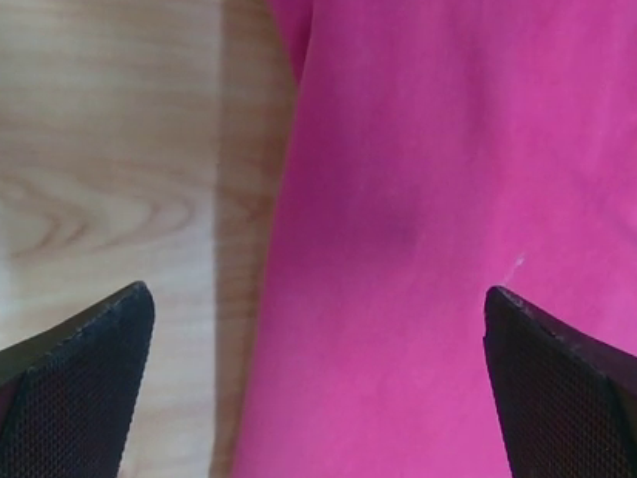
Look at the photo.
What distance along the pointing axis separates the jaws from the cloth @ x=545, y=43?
64 mm
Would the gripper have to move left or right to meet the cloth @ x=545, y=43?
right
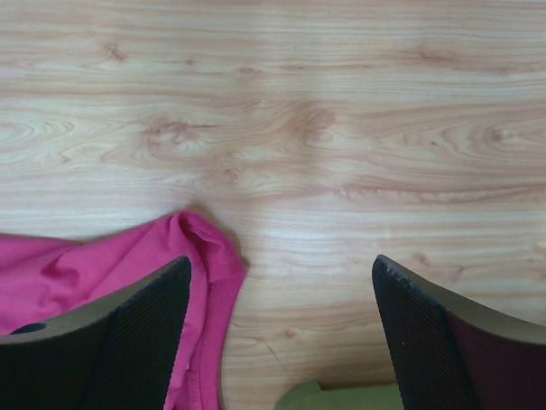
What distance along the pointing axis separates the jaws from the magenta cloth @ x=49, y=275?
62 mm
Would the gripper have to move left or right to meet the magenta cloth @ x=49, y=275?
left
